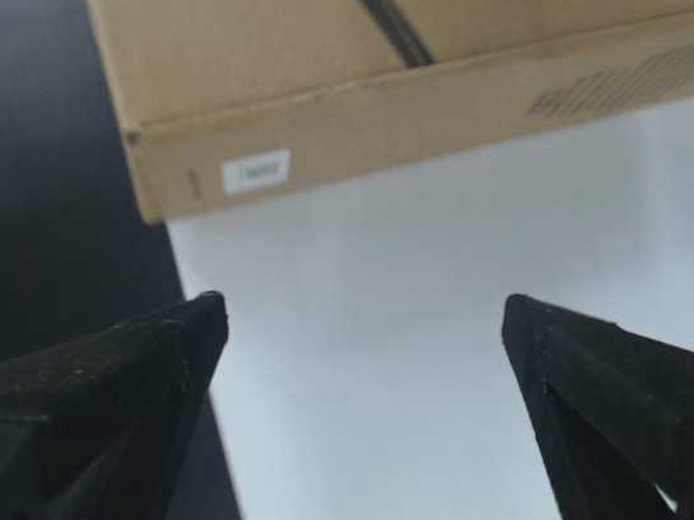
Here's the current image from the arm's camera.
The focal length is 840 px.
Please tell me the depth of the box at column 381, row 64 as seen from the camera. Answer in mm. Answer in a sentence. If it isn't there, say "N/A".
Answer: The distance from the camera to the box at column 381, row 64 is 228 millimetres.
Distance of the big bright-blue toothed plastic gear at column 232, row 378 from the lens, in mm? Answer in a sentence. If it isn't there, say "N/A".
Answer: N/A
